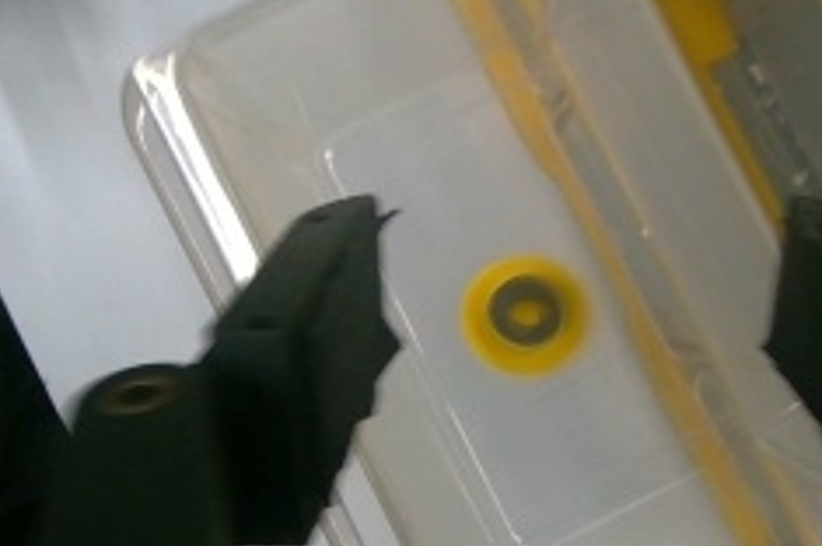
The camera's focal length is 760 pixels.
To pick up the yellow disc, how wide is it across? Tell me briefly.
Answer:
That'd be about 6.4 centimeters.
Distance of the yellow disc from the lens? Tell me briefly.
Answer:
Around 39.9 centimeters.
